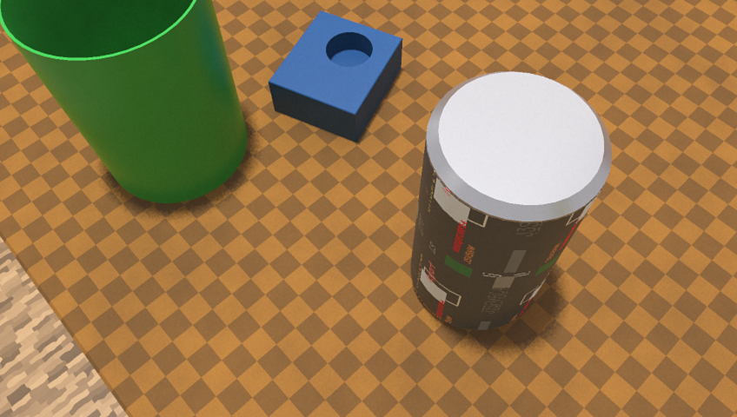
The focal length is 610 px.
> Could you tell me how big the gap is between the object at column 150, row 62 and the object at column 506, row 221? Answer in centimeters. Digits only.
11
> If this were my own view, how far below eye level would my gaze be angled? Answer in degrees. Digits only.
60
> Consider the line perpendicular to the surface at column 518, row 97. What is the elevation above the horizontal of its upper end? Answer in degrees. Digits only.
90
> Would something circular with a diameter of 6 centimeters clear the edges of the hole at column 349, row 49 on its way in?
No
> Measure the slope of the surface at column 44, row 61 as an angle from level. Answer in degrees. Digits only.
90
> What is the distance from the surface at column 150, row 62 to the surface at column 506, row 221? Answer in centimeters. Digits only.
16
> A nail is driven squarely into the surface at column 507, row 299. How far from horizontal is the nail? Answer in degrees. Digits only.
0
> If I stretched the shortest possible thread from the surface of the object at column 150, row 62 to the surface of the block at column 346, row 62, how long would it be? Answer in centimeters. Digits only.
2
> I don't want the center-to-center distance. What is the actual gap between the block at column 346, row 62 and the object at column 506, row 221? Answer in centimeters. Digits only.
7
